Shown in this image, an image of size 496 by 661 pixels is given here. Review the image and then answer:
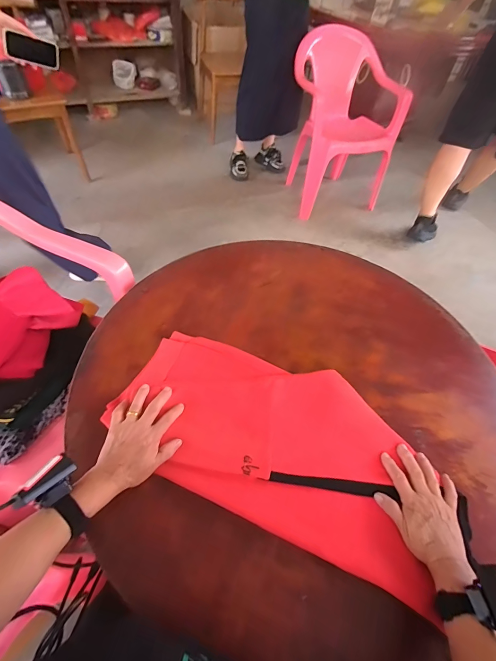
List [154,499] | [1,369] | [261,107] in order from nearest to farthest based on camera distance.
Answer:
[154,499] < [1,369] < [261,107]

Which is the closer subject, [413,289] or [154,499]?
[154,499]

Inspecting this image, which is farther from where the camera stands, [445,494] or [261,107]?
[261,107]

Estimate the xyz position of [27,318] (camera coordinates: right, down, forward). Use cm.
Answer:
(-43.7, -2.4, 64.3)

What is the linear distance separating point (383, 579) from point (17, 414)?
67.5 centimetres

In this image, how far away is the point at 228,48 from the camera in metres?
2.013

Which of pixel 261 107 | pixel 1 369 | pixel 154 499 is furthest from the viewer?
pixel 261 107

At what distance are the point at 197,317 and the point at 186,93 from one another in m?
2.241

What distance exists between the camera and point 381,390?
0.602m

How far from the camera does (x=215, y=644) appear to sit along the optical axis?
0.385 m

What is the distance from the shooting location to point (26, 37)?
1012 mm

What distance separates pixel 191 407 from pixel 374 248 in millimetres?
1410

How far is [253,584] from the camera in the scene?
41.6cm

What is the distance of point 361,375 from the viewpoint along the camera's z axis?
2.033ft

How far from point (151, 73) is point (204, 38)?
1.523ft

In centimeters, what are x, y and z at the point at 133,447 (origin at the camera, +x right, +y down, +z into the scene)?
(-16.7, 17.1, 47.4)

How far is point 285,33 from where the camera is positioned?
1.434 metres

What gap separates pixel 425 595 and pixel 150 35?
9.010ft

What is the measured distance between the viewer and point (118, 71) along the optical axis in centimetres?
203.8

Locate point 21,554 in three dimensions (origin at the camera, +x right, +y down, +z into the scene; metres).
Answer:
(-0.249, 0.247, 0.357)

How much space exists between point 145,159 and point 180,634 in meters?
2.290

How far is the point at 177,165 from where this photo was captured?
214.3cm

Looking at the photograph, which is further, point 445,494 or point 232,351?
point 232,351
